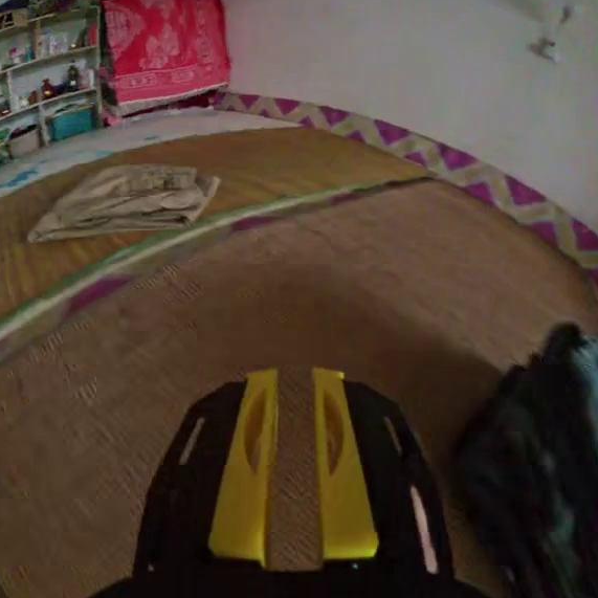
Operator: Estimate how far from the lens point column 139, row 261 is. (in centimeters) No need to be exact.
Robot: ~60 centimetres
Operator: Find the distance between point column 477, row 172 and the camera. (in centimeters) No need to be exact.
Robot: ~152 centimetres
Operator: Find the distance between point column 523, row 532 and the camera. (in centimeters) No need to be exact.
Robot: ~21 centimetres
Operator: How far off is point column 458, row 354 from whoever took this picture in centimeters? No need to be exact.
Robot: ~53 centimetres
